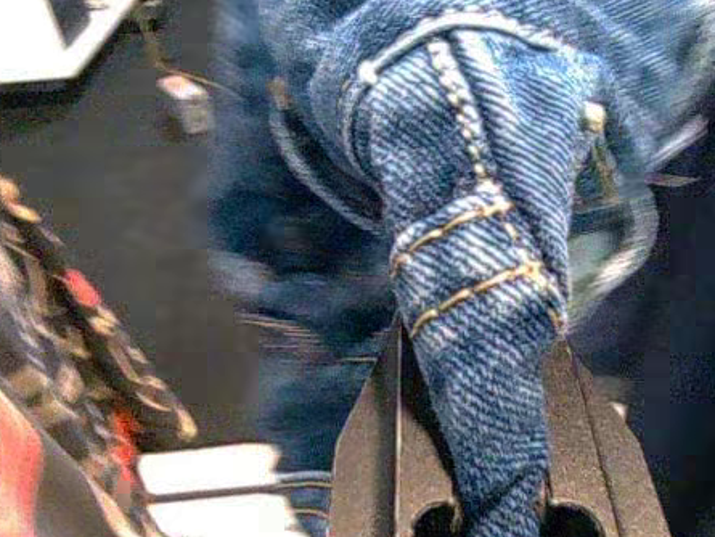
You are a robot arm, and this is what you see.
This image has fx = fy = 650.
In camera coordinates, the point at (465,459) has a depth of 6.9 cm.
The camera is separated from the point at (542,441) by 6.8 cm.
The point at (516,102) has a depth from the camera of 7.1 cm.
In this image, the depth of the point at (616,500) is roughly 6.6 cm.
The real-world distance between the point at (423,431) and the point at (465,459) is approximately 0.6 cm.
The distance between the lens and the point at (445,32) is 7.3 cm.
